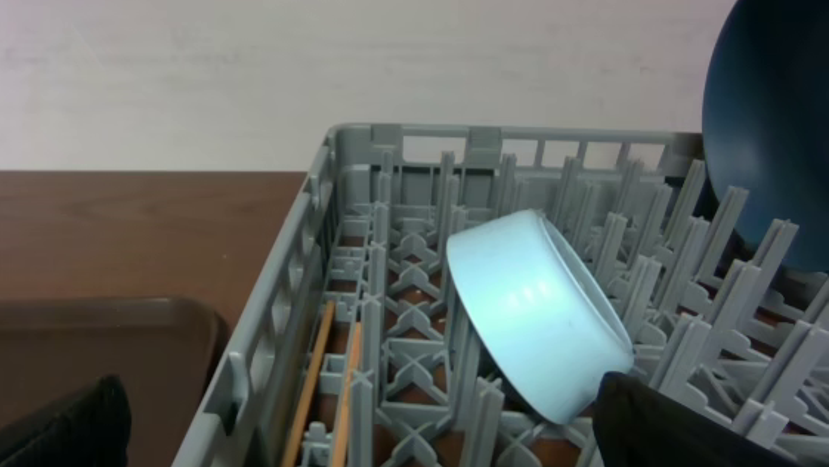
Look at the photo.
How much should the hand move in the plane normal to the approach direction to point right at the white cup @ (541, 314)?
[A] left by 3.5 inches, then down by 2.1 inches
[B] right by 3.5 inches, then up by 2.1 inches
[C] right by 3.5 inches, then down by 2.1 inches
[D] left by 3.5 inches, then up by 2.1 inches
C
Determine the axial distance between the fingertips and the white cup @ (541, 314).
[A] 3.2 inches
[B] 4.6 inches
B
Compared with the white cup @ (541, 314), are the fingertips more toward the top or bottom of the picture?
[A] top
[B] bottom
B
